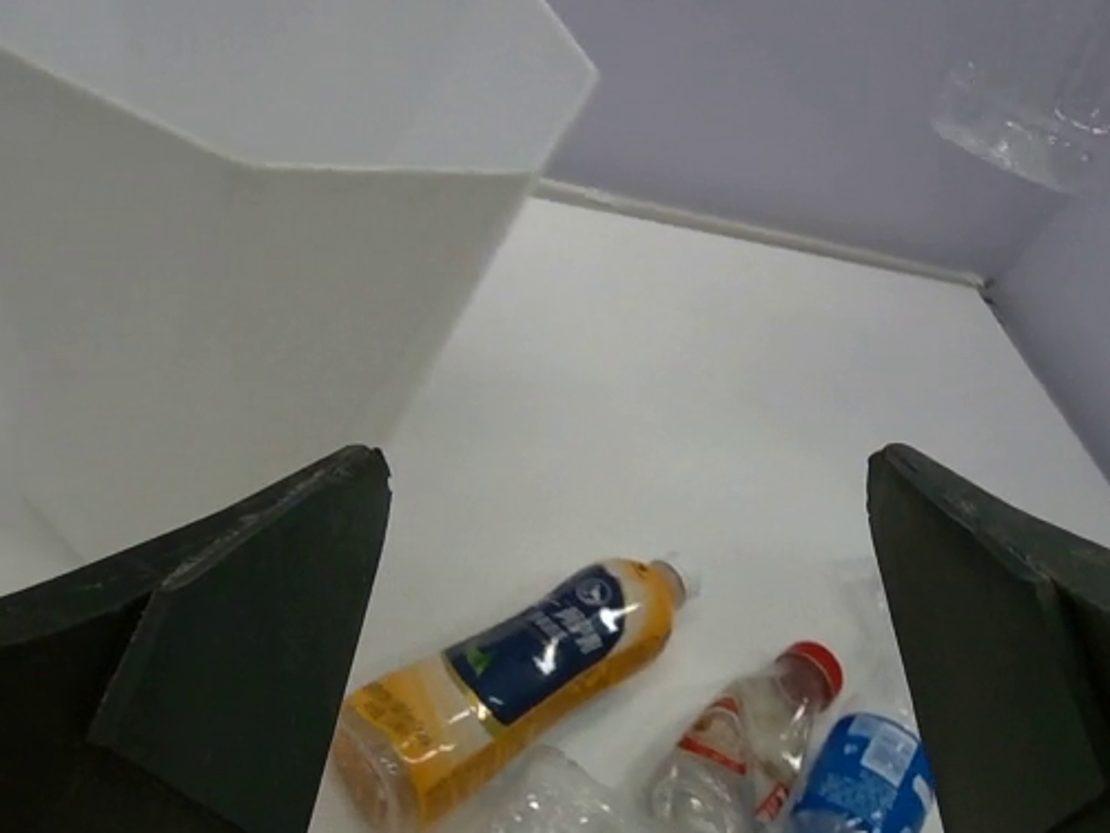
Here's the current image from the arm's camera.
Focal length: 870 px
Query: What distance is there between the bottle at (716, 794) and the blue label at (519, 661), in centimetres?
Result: Approximately 11.6 centimetres
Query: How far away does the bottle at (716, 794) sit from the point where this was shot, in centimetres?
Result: Approximately 41.7 centimetres
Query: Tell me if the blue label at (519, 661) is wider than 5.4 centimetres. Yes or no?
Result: No
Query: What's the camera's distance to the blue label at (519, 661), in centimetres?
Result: Approximately 40.5 centimetres
